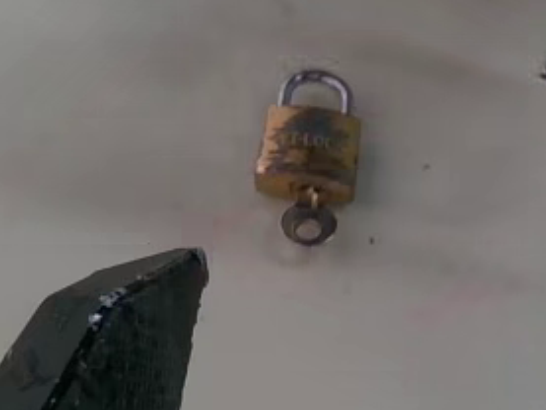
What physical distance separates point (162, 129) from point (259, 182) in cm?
2.9

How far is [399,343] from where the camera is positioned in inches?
6.17

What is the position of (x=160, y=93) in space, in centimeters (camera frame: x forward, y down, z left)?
(20.0, -2.8, 2.7)

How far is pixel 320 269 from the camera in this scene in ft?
0.553

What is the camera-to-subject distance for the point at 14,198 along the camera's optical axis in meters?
0.176

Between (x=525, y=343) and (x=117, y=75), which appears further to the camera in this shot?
(x=117, y=75)

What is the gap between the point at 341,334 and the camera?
158mm

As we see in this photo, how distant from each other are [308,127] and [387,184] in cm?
2.3

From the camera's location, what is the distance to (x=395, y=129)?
7.78 inches

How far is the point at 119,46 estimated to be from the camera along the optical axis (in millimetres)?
208

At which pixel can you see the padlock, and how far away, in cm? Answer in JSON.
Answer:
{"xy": [308, 152], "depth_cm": 18.3}

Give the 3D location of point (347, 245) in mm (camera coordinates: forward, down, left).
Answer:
(173, 9, -17)

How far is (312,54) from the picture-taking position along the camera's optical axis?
21.4 centimetres

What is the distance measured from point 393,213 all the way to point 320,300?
30 millimetres

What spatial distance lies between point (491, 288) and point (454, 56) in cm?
8.0

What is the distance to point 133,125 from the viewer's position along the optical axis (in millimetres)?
193
